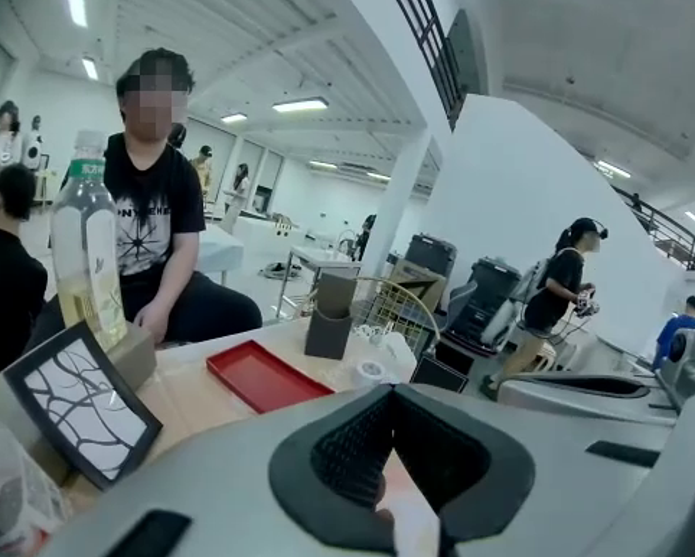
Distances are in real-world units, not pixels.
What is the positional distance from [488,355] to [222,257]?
2.734 meters

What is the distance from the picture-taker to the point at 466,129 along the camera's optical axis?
2.529m

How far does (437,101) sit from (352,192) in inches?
115.91

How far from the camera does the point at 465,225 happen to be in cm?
258.6

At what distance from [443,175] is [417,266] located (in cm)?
163.5

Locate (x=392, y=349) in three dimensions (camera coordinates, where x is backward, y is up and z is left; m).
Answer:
(-0.680, -0.235, -0.144)

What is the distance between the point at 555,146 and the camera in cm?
183.8

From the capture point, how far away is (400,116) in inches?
97.74

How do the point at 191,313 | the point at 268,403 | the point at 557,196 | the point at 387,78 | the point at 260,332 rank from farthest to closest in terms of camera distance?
the point at 557,196, the point at 387,78, the point at 191,313, the point at 260,332, the point at 268,403

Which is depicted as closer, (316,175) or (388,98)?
(388,98)

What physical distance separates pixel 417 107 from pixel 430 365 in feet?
8.364

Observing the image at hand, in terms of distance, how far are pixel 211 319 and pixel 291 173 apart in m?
5.332

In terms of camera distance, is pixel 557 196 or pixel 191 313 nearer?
pixel 191 313

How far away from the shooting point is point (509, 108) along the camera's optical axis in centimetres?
212.5

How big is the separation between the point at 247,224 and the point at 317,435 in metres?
3.827

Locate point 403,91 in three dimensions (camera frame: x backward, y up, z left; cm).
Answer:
(-168.1, 181.9, -45.8)

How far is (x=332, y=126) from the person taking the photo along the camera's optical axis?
326.0 cm

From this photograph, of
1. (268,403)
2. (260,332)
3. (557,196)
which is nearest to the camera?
(268,403)

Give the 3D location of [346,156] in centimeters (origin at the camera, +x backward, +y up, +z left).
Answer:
(-445.5, 266.7, 8.5)

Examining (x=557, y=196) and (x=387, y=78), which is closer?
(x=387, y=78)

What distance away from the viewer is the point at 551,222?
6.535 feet

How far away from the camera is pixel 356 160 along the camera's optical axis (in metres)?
4.385

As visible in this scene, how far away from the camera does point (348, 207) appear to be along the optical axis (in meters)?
4.916
